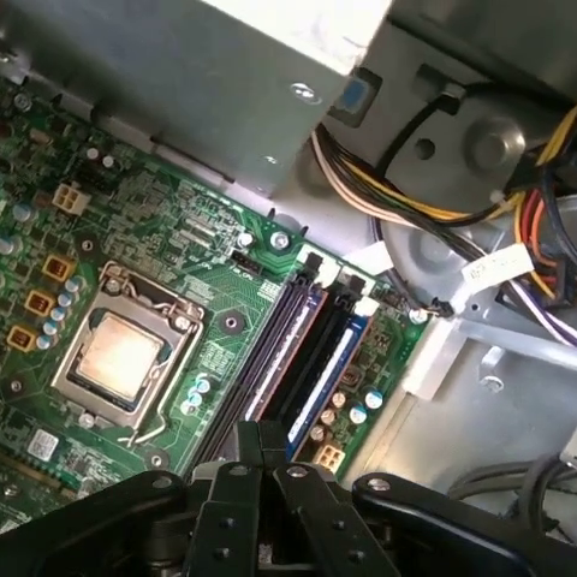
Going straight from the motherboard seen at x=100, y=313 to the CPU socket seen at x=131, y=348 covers 21 mm.
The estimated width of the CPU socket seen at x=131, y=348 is 51 mm.
